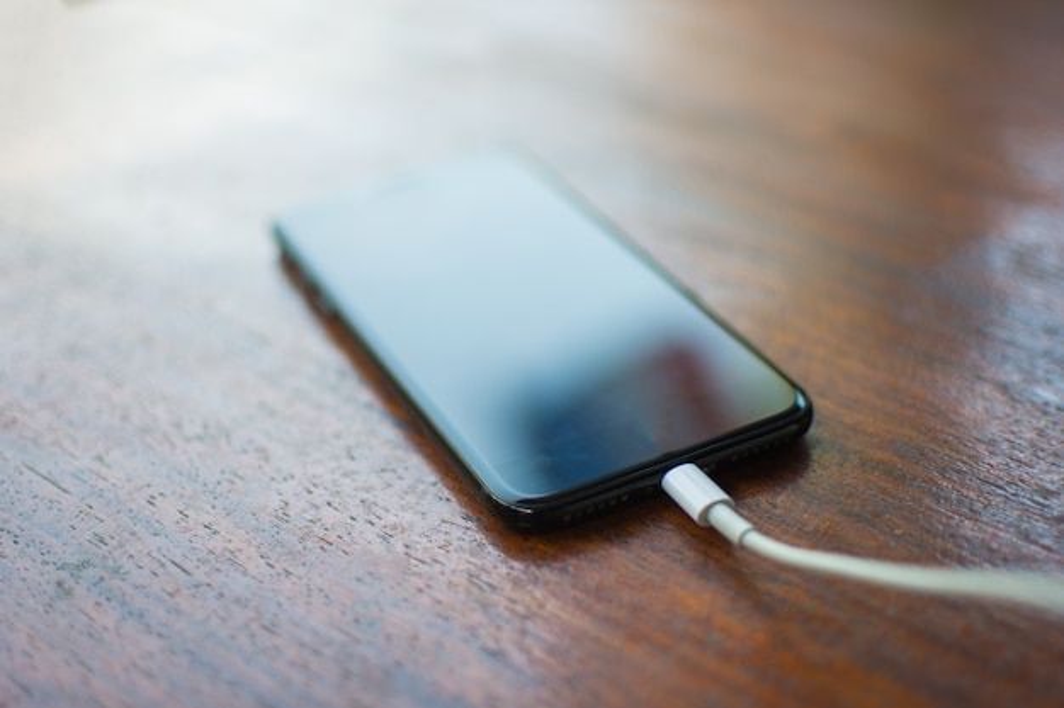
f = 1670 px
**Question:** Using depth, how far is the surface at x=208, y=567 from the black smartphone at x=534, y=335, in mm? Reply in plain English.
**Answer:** Straight-line distance, the surface at x=208, y=567 to the black smartphone at x=534, y=335: 92 mm.

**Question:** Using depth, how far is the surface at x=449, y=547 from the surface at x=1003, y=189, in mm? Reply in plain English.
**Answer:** Straight-line distance, the surface at x=449, y=547 to the surface at x=1003, y=189: 195 mm.

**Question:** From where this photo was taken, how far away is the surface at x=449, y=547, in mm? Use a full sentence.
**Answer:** In camera coordinates, the surface at x=449, y=547 has a depth of 336 mm.

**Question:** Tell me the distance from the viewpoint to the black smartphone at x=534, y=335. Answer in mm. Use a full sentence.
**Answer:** Along the camera's viewing axis, the black smartphone at x=534, y=335 is 378 mm out.

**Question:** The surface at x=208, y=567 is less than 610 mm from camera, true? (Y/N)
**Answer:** Y

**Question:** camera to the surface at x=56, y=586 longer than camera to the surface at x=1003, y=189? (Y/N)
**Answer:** N

